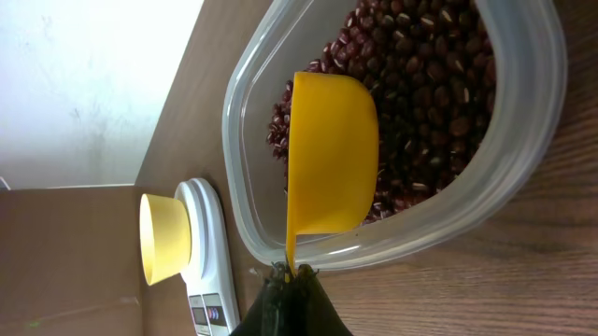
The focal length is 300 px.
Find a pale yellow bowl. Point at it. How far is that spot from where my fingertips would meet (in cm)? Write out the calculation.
Where the fingertips would meet: pixel (295, 278), depth ≈ 9.5 cm
Pale yellow bowl: pixel (164, 231), depth ≈ 36.3 cm
Ahead = object depth - fingertip depth = 36.3 - 9.5 = 26.8 cm
Right of the fingertips ≈ -15.8 cm
Down from the fingertips ≈ 4.3 cm
Straight-line distance = sqrt(ahead^2 + right^2 + down^2) = sqrt(26.8^2 + (-15.8)^2 + 4.3^2) = 31.4 cm
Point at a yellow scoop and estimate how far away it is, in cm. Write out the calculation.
Pixel: (333, 141)
Opposite edges: (330, 233), (336, 74)
Size in pixels = sqrt((336 - 330)^2 + (233 - 74)^2) = 159 px
True size ≈ 6.1 cm
Distance = focal length * true size / size in pixels = 300 * 6.1 / 159 = 11.5 cm
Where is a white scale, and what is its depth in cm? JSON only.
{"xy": [206, 273], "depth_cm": 38.2}
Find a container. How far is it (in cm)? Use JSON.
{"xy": [300, 24], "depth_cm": 14.8}
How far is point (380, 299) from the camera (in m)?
0.186
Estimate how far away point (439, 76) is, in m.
0.110
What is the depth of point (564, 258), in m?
0.114
